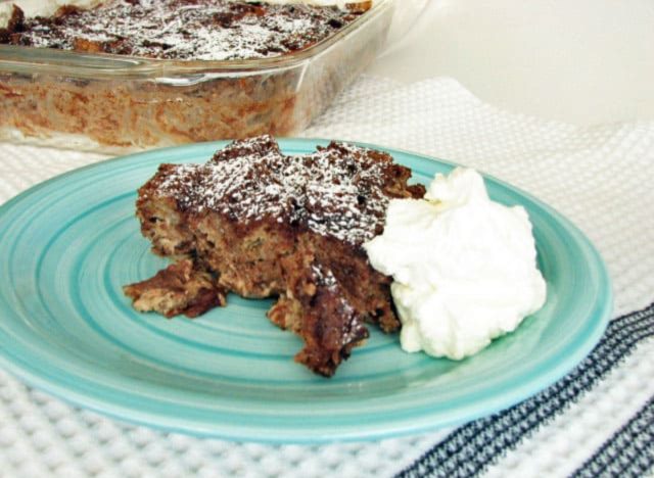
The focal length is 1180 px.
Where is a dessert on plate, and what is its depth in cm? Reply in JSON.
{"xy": [276, 239], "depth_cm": 41.9}
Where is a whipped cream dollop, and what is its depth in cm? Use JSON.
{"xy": [458, 266], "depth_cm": 39.2}
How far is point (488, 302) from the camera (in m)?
0.390
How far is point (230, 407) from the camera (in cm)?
34.9
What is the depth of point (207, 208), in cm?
43.2
